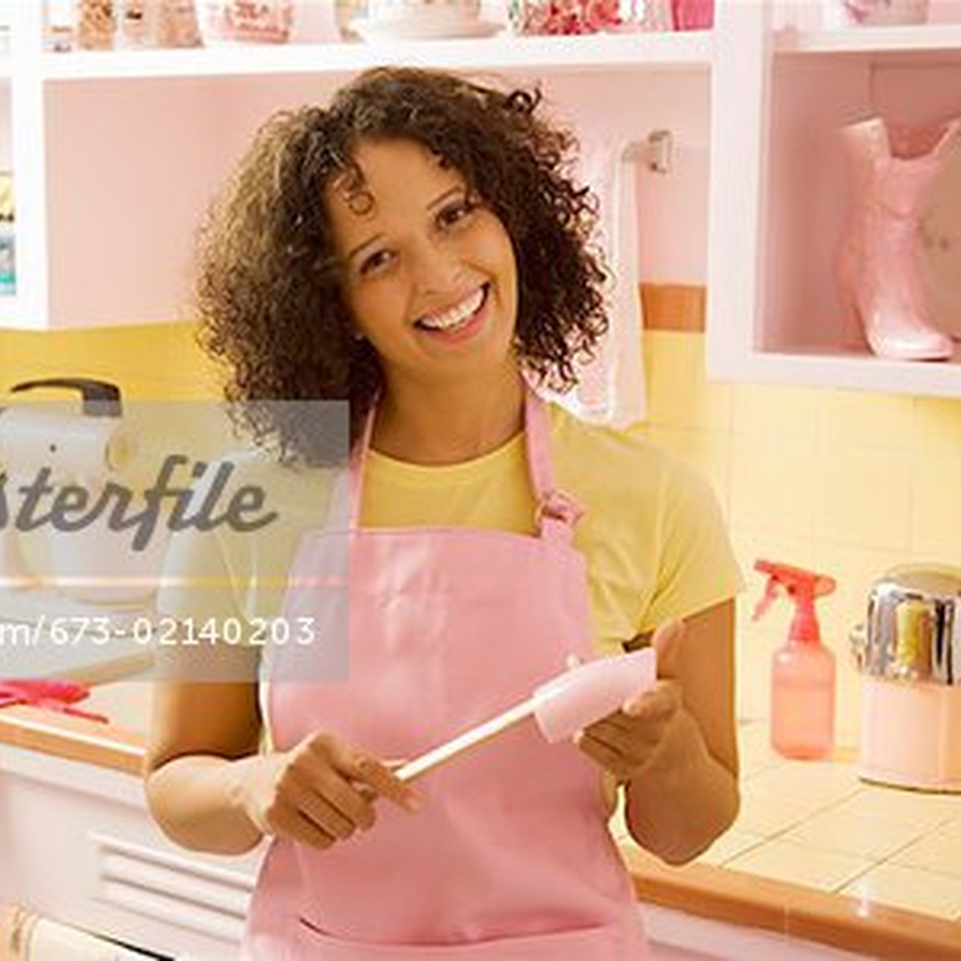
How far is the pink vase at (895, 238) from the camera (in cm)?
199.0
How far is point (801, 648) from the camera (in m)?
2.232
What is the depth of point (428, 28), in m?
2.195
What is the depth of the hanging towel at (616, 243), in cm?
232.4
